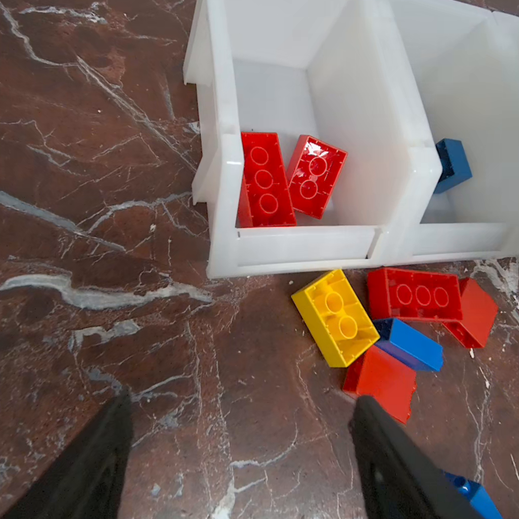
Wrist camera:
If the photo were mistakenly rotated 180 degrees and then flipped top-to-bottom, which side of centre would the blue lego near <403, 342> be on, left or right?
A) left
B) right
A
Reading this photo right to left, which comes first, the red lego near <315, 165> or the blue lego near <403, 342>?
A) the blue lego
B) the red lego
A
